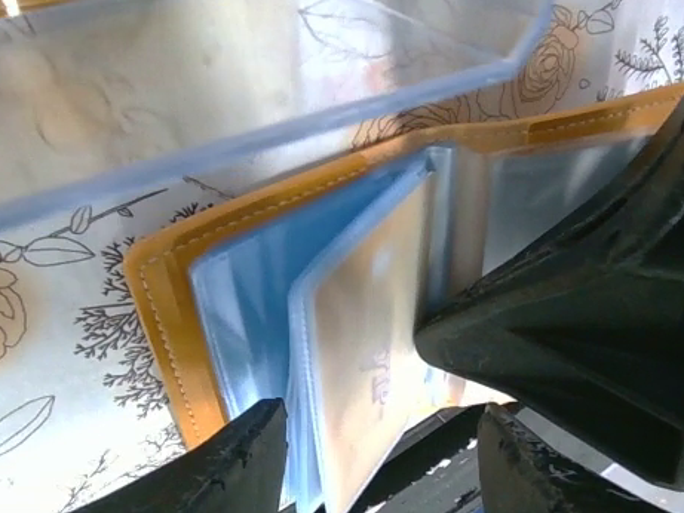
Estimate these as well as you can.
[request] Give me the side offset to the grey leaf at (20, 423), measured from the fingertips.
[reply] For the grey leaf at (20, 423): 7.5 cm left.
